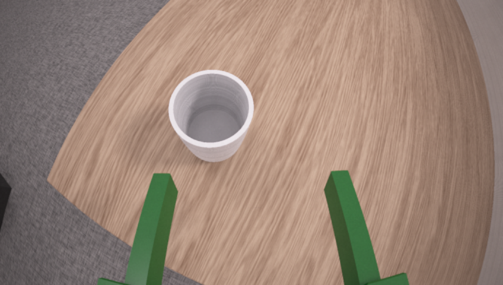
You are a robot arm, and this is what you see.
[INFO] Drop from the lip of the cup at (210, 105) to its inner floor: 74 millimetres
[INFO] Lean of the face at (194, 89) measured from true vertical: 1 deg
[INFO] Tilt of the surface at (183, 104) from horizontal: 89 deg
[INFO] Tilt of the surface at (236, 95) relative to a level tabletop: 89 deg
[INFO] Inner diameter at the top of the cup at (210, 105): 64 millimetres
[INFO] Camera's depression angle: 73 deg
